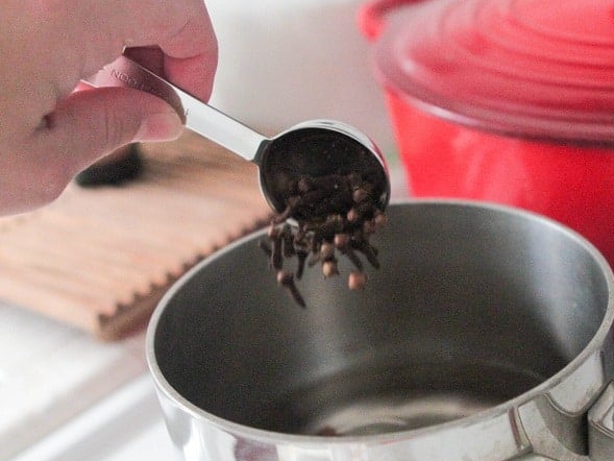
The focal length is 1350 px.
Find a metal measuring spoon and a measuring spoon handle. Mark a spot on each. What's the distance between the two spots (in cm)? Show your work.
Metal measuring spoon: pixel (265, 150), depth ≈ 46.5 cm
Measuring spoon handle: pixel (183, 107), depth ≈ 46.0 cm
Offset in the image plane ≈ 3.1 cm
Depth offset = 46.5 − 46.0 = 0.5 cm
Total distance = √(offset in the image plane² + depth offset²) = √(3.1² + 0.5²) = 3.1 cm
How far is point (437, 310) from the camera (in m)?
0.52
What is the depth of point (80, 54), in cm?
41.8
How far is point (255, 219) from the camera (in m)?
0.64
